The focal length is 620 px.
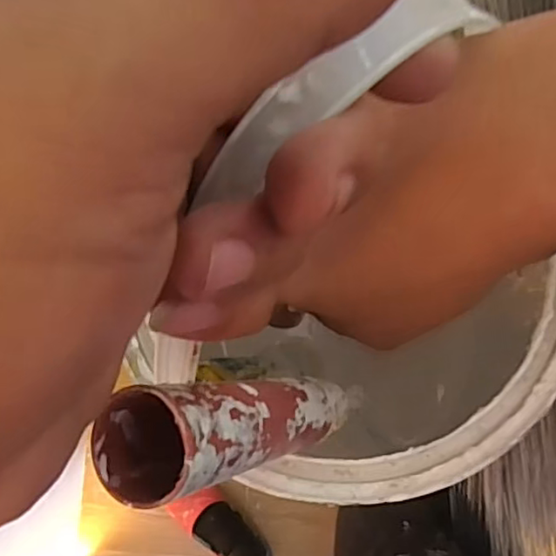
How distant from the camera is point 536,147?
0.478ft

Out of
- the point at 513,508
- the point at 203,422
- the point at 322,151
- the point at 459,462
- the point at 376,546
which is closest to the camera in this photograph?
the point at 322,151

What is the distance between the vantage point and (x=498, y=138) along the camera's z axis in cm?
14.9

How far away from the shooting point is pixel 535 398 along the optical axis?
0.198 metres

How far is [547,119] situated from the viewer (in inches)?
5.70

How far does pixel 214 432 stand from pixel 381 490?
8.6cm

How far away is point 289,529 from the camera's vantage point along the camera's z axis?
4.416 feet

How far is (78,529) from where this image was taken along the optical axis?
1.326 m

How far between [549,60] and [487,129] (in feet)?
0.064

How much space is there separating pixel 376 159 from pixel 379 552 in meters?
0.626

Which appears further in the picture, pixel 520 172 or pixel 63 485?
pixel 63 485

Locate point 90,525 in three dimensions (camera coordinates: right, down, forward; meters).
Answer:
(-0.425, 0.559, 1.359)

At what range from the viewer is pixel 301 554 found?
1.328 meters

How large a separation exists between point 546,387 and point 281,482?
0.090 metres

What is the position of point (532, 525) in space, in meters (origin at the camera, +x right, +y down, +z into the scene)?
(0.233, 0.227, 0.562)

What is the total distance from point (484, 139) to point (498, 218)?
0.019 metres

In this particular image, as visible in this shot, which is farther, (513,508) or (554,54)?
(513,508)

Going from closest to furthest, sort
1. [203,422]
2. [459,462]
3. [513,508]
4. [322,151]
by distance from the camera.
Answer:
[322,151]
[203,422]
[459,462]
[513,508]

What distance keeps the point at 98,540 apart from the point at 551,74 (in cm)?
145.7

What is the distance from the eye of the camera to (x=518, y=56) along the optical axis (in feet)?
0.498

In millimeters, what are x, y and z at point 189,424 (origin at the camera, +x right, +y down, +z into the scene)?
(-18, 30, 124)

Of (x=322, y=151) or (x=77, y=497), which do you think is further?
(x=77, y=497)

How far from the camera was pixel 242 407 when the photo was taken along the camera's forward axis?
148 mm
